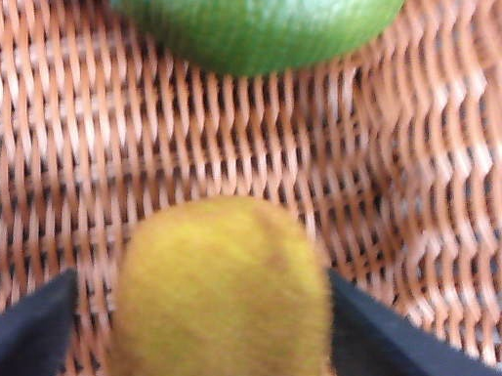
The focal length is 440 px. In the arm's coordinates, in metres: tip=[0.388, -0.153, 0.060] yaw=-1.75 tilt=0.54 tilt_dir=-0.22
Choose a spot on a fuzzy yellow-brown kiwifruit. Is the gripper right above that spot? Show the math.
Fuzzy yellow-brown kiwifruit: at (220, 299)
Going straight down, the gripper lands at: (200, 278)
Offset right in the image ≈ 0.004 m
Offset up in the image ≈ -0.003 m
Image right, in the arm's axes = (cos(yaw), sin(yaw)) = (cos(-1.75), sin(-1.75)) = (-0.178, -0.984)
Image up, in the arm's axes = (-sin(yaw), cos(yaw)) = (0.984, -0.178)
Move = offset right · image right + offset up · image up = 0.004 · (-0.178, -0.984) + (-0.003) · (0.984, -0.178) = (-0.004, -0.003) m
Goal = tip + move = (0.388, -0.153) + (-0.004, -0.003) = (0.384, -0.156) m
Distance to move = √((-0.004)² + (-0.003)²) = 0.005 m
Lined up (within 0.02 m)? 0.005 < 0.02, so yes
